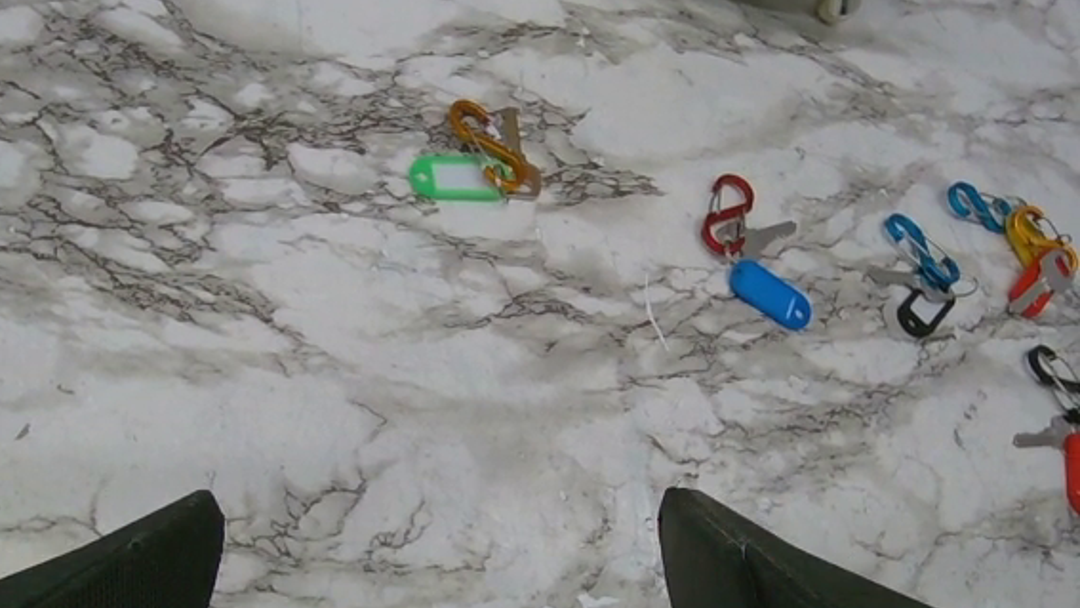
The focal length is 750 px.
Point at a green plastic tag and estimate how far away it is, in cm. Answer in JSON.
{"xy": [439, 176], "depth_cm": 34.2}
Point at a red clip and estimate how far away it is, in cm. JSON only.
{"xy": [719, 214], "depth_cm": 38.0}
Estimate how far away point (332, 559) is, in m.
0.28
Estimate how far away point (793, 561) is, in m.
0.10
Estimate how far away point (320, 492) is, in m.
0.28
